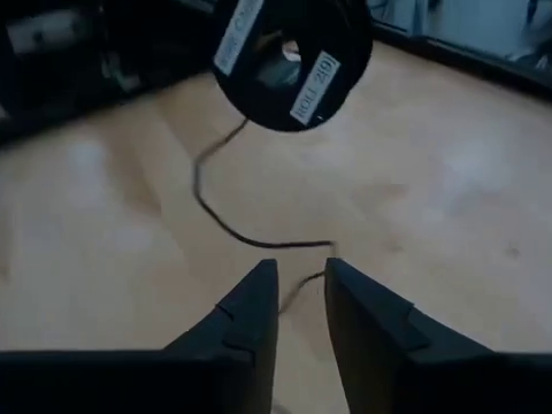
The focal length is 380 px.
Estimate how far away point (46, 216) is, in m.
0.343
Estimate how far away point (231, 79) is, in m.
0.166
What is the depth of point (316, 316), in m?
0.222
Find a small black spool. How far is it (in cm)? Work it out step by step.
Location: (286, 92)
Opposite edges: (214, 66), (366, 66)
Apparent size = 366 − 214 = 152 px
Actual size ≈ 6.6 cm
Depth = focal length × actual size ÷ apparent size = 380 × 6.6 ÷ 152 = 16.5 cm
